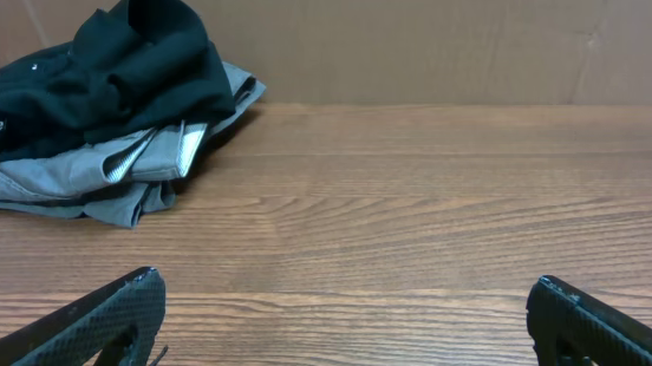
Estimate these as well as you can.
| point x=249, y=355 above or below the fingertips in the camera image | Below. |
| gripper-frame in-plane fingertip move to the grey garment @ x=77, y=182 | Left by 24.0 cm; down by 9.7 cm. |
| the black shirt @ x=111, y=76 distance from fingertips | 36.2 cm. |
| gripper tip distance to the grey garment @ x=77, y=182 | 33.8 cm. |
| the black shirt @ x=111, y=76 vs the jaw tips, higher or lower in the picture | Higher. |
